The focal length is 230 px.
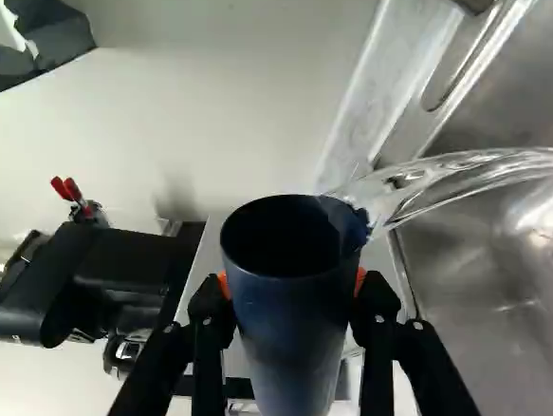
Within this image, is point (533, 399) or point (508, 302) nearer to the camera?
point (533, 399)

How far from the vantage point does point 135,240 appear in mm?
516

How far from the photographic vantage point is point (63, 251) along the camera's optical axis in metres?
0.47

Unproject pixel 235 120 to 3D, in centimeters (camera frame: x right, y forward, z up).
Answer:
(-8.2, 47.5, 17.6)

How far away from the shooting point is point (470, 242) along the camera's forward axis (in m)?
0.33

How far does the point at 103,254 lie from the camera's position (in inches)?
19.03

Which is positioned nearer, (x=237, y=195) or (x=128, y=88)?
(x=128, y=88)

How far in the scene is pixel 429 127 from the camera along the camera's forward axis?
308mm

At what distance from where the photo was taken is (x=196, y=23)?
1.206 feet

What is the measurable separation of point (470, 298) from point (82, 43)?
684 millimetres

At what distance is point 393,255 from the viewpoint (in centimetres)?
27.7

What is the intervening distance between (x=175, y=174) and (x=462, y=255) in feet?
2.04

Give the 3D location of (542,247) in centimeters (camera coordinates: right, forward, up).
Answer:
(39.1, 29.5, -5.7)

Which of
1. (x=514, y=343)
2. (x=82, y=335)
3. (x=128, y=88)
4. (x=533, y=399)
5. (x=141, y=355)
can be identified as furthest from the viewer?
(x=82, y=335)

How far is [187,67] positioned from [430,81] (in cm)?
38.9

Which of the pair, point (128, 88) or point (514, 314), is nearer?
point (514, 314)

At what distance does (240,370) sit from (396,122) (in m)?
0.50

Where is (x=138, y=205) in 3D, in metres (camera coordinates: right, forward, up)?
(-0.406, 0.694, 0.005)

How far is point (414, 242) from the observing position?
31.7 centimetres

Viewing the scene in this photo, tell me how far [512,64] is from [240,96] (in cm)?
39.0

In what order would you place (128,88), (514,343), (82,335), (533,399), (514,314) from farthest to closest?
1. (82,335)
2. (128,88)
3. (514,314)
4. (514,343)
5. (533,399)

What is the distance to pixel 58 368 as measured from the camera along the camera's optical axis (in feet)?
2.47

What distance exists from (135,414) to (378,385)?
95 mm
